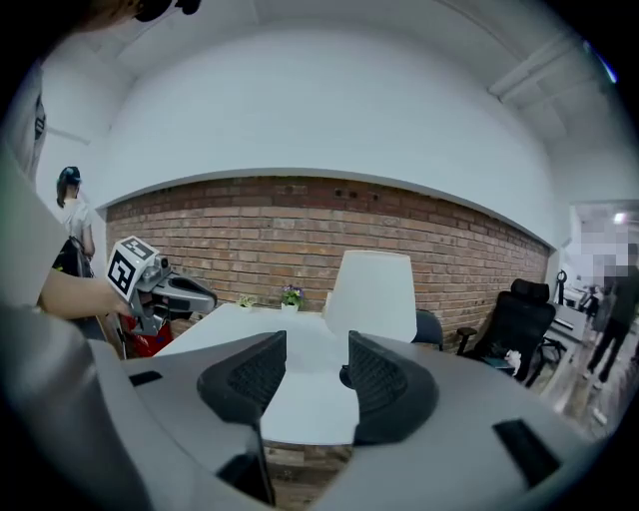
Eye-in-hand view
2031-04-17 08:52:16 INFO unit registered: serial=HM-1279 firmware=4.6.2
**Estimate how far from the lens the spot at pixel [345, 231] is. Report lengths in centimeters.**
73.2 centimetres

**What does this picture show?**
A wide fisheye view from a gripper shows a white table with small potted plants and a white lampshade-like object in front of a brick wall, with office chairs and people off to the sides.

**For this image, is the spot at pixel [375, 162] less than 100 centimetres away from the camera? (yes/no)**
yes

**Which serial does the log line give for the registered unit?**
The registered unit's serial is HM-1279.

**Distance to the spot at pixel [306, 323] exceeds distance to the point at [371, 296] by how much (centimeters)?**
39.5 centimetres

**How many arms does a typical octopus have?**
A typical octopus has eight arms.

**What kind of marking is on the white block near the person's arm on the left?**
It has black and white square markers, like printed fiducial tags.

